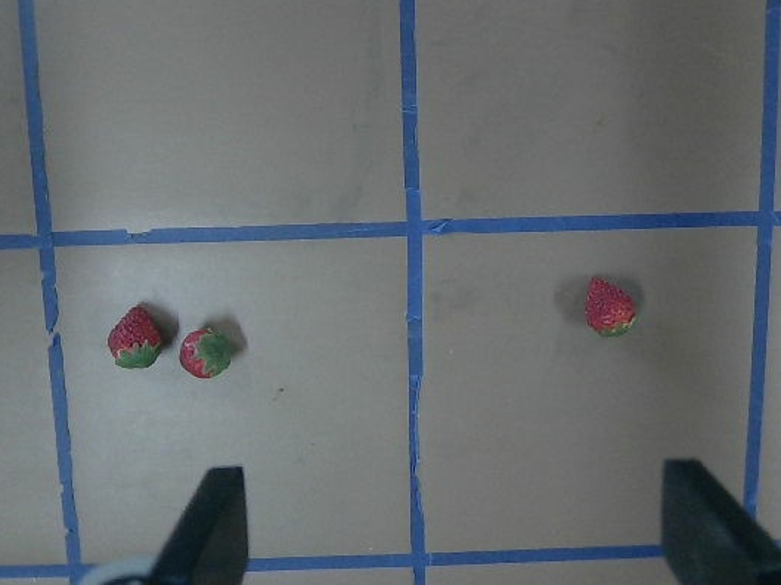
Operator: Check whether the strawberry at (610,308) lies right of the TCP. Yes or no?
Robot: yes
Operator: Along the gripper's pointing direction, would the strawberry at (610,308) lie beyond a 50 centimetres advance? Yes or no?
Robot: no
